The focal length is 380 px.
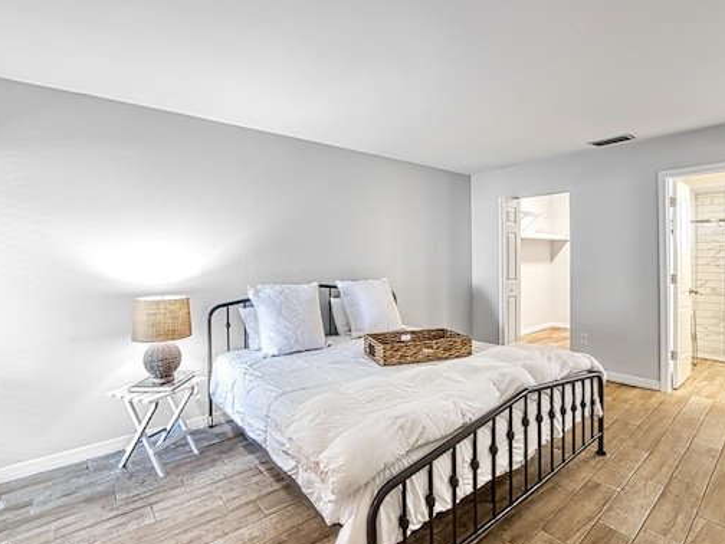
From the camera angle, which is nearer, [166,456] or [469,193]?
[166,456]

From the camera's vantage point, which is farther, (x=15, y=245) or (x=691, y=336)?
(x=691, y=336)

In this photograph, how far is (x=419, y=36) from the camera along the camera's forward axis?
1.98m

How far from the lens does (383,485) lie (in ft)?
4.73

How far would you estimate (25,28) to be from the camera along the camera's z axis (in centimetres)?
197

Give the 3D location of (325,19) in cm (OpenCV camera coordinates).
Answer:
(-18, -125, 184)

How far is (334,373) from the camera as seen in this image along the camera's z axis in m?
2.48

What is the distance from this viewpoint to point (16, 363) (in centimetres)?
256

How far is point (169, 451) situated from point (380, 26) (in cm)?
316

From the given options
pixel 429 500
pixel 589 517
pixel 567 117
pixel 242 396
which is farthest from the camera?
pixel 567 117

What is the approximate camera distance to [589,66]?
2.26 metres

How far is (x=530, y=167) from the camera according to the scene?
4.77 metres

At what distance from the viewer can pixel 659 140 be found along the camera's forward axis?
366 centimetres

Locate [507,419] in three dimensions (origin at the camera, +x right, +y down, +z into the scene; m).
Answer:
(0.76, 0.77, 1.99)

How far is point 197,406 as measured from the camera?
129 inches

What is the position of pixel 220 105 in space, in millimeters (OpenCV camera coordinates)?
(-1094, -1296, 2932)

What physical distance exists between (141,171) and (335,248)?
74.6 inches

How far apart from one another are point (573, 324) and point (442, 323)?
158 centimetres

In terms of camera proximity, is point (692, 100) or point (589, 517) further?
point (692, 100)

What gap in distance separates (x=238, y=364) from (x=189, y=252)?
1.05m

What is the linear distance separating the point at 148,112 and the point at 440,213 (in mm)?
3530

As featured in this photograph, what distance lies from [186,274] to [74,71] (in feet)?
5.06

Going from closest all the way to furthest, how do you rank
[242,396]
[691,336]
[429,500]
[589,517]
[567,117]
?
1. [429,500]
2. [589,517]
3. [242,396]
4. [567,117]
5. [691,336]
